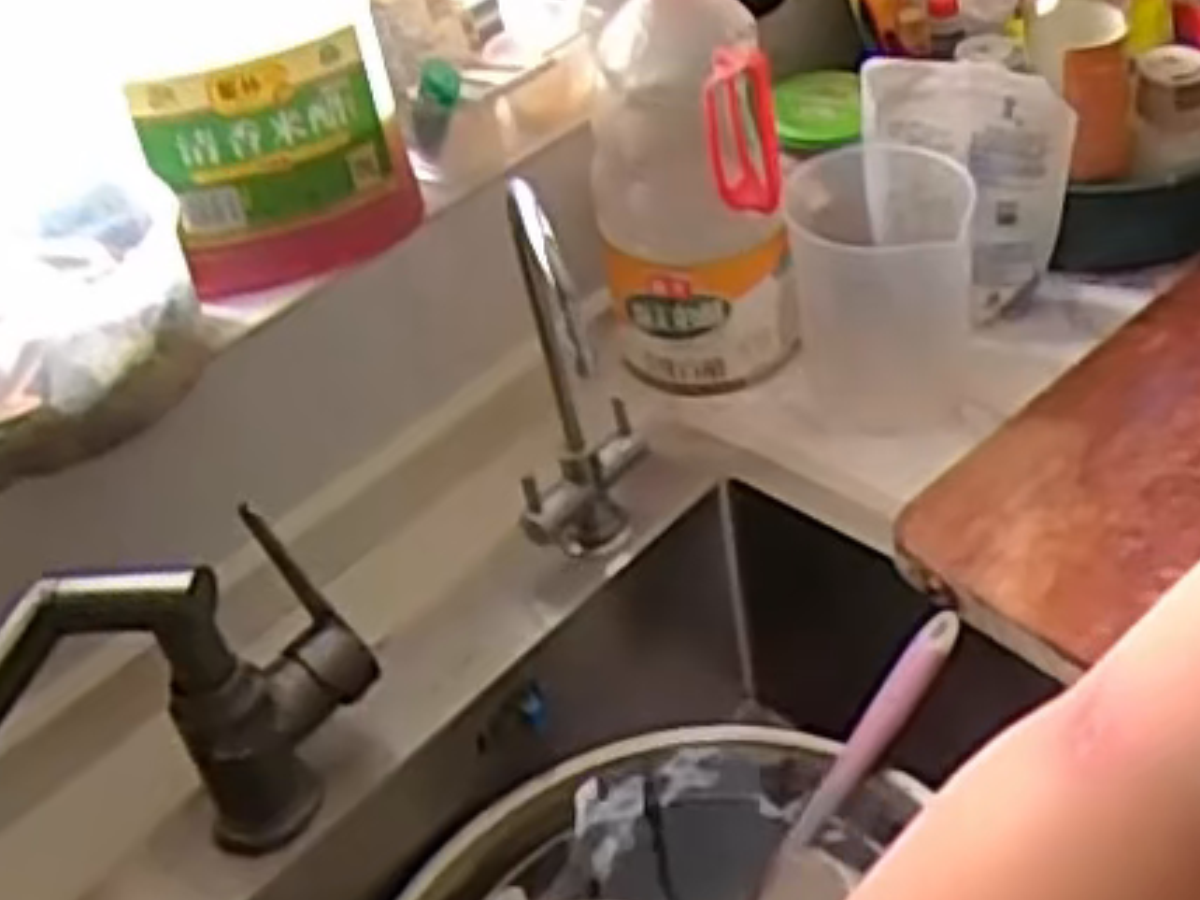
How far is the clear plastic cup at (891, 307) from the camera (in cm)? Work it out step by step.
Endpoints: (878, 142), (878, 435)
True span ≈ 17.5 cm
Apparent span = 435 - 142 = 293 px
Focal length ≈ 1570 px
Distance = focal length * true span / apparent span = 1570 * 17.5 / 293 = 93.8 cm
